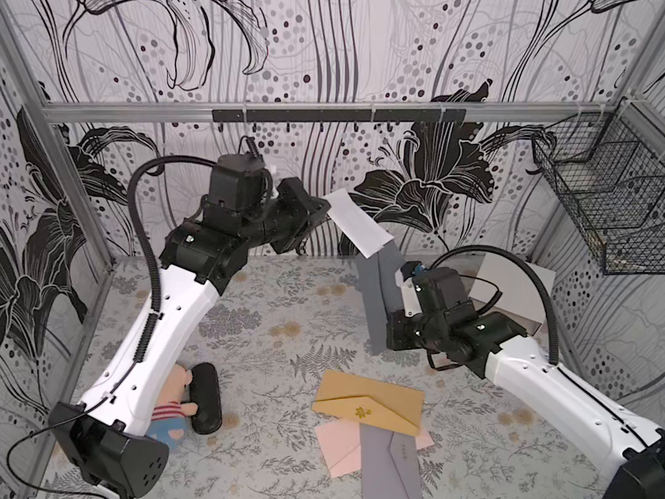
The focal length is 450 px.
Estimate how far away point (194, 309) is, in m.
0.49
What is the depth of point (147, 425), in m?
0.48
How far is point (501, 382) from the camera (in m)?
0.56
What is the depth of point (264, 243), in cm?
61.0
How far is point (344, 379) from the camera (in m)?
1.00
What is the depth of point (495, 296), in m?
0.69
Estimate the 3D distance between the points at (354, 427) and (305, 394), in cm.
12.4
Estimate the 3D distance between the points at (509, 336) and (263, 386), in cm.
55.8
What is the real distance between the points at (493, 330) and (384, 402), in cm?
38.4
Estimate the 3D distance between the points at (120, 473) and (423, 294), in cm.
45.1
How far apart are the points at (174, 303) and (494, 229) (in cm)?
99.4
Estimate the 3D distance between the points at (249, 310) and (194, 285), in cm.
63.4
